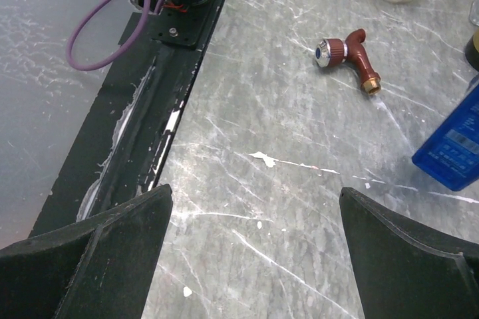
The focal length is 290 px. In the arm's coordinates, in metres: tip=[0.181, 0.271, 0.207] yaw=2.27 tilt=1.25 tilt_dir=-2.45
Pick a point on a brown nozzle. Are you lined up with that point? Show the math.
Brown nozzle: at (359, 56)
Going straight down, the gripper lands at: (256, 237)
Offset right in the image ≈ 0.138 m
Offset up in the image ≈ 0.242 m
Image right, in the arm's axes = (cos(yaw), sin(yaw)) = (cos(2.27), sin(2.27)) = (-0.644, 0.765)
Image up, in the arm's axes = (-sin(yaw), cos(yaw)) = (-0.765, -0.644)
Move = offset right × image right + offset up × image up = 0.138 × (-0.644, 0.765) + 0.242 × (-0.765, -0.644) = (-0.274, -0.050) m
Target = tip + move = (0.181, 0.271) + (-0.274, -0.050) = (-0.093, 0.221) m
Length of the move = √((-0.274)² + (-0.050)²) = 0.279 m
Lined up (within 0.02 m)? 0.279 ≥ 0.02, so no
